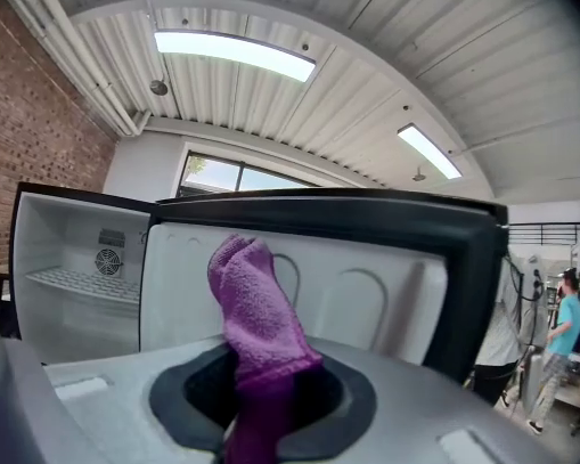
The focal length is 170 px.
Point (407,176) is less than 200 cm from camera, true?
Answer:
No
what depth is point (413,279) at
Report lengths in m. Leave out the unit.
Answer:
0.084
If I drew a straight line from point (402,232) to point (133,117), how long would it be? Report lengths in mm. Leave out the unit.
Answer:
3167
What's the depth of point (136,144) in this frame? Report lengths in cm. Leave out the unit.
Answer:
185.4
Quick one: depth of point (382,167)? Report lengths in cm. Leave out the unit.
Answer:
267.7
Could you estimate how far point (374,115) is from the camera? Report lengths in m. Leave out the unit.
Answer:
1.717
